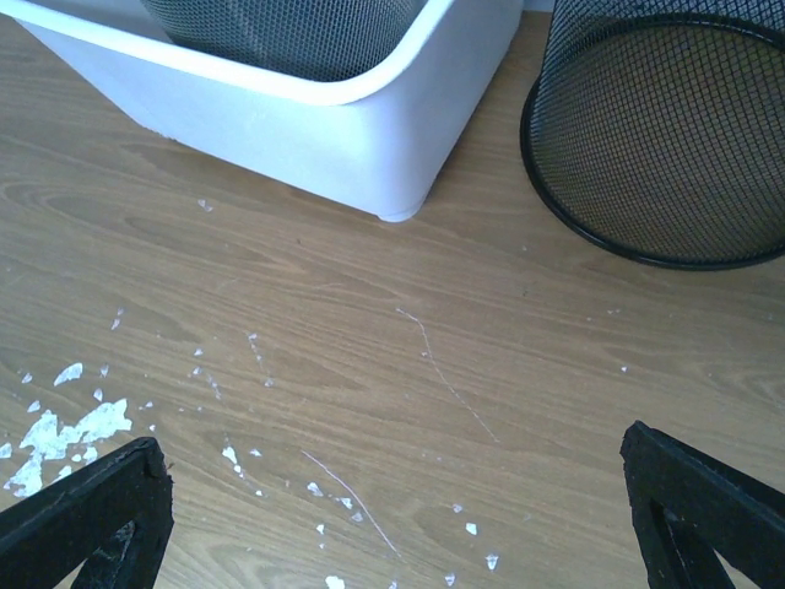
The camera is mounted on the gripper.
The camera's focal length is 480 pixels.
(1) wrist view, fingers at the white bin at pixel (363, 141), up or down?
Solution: Up.
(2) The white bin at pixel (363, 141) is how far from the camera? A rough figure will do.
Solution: About 10 inches.
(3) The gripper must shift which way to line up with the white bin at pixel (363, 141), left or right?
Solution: Left.
